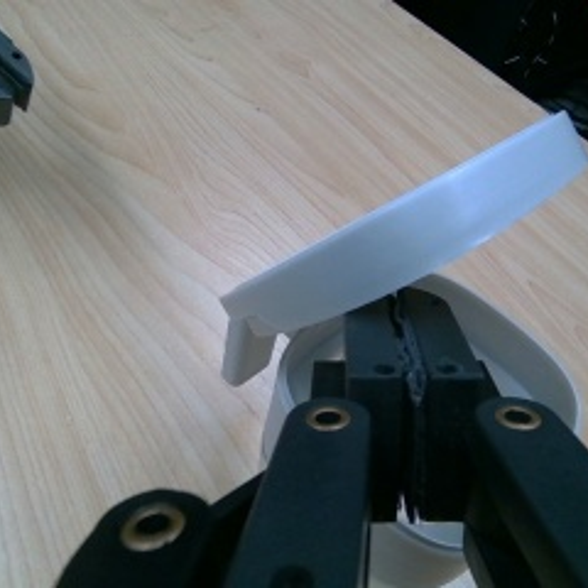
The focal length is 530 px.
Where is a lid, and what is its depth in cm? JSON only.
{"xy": [393, 246], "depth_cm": 8.2}
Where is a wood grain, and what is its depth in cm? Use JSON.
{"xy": [47, 238], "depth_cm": 28.0}
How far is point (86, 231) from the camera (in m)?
0.29
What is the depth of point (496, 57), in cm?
167.8
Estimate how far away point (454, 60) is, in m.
0.51
